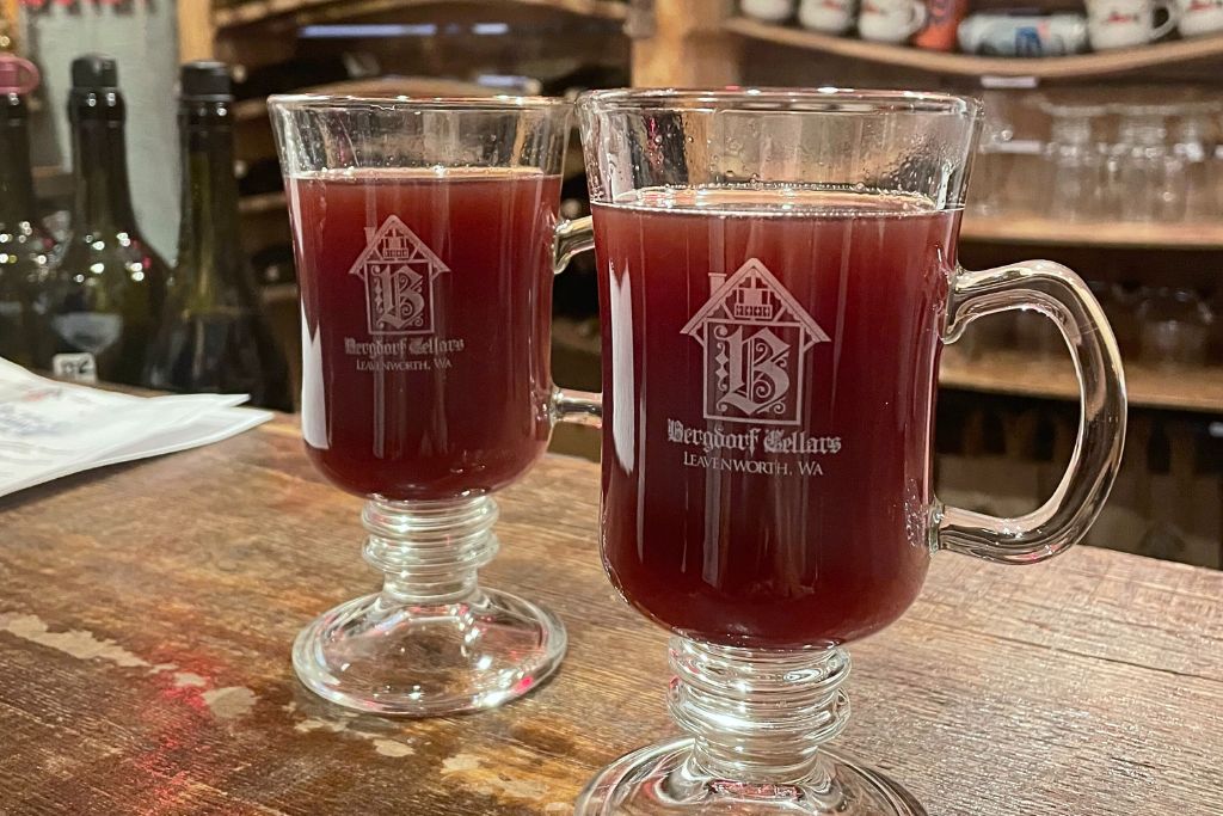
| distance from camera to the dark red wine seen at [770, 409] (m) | 0.335 |
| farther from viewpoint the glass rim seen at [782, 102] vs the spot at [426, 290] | spot at [426, 290] |
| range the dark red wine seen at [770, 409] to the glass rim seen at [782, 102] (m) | 0.056 |
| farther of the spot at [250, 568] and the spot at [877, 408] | spot at [250, 568] |
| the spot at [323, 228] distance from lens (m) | 0.405 |
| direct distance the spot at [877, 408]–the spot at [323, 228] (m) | 0.137 |
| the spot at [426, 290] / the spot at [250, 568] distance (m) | 0.114 |
